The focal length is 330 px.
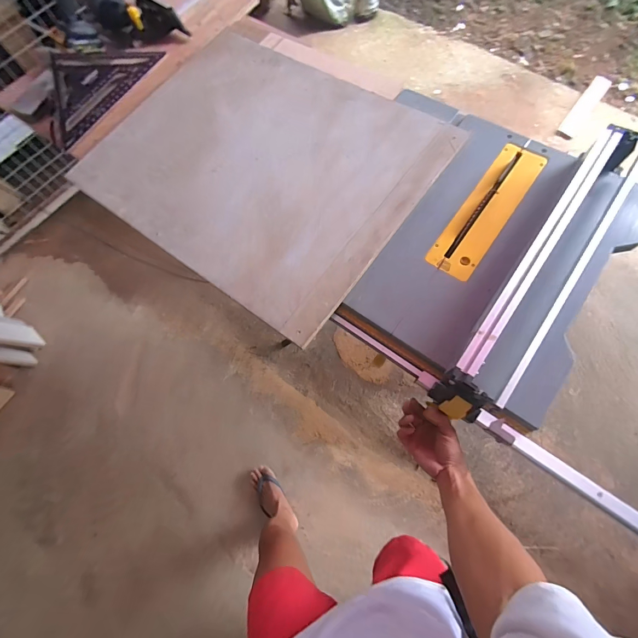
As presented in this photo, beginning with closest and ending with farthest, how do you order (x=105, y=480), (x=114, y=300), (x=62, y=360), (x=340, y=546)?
(x=340, y=546)
(x=105, y=480)
(x=62, y=360)
(x=114, y=300)

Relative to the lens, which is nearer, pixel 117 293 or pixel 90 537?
pixel 90 537

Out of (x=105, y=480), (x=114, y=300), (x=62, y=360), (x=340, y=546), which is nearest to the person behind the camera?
(x=340, y=546)

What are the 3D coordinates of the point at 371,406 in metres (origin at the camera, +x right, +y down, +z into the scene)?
(0.229, 0.382, 1.439)

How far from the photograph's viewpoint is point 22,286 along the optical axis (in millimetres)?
1723

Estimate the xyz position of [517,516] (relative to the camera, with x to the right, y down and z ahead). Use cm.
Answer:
(76.4, 75.8, 126.4)

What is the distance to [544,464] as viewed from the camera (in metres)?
0.55

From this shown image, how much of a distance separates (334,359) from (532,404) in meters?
0.99

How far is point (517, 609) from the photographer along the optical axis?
0.29 meters

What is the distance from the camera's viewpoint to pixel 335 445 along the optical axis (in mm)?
1354

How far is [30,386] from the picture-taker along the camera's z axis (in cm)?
146.2

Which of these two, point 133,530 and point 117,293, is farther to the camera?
point 117,293

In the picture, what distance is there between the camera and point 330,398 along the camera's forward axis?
147.3 cm

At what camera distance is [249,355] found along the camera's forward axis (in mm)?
1558

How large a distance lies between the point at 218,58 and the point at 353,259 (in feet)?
2.41

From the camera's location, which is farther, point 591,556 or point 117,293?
point 117,293

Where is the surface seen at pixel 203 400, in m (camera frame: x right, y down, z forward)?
(-0.498, 0.351, 1.422)

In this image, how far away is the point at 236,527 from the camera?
124.6 centimetres

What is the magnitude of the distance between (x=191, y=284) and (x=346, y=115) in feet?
3.95

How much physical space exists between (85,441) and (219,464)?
575 mm

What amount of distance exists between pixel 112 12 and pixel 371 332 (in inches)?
50.34

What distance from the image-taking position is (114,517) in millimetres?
1274

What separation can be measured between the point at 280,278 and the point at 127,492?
1.20 meters
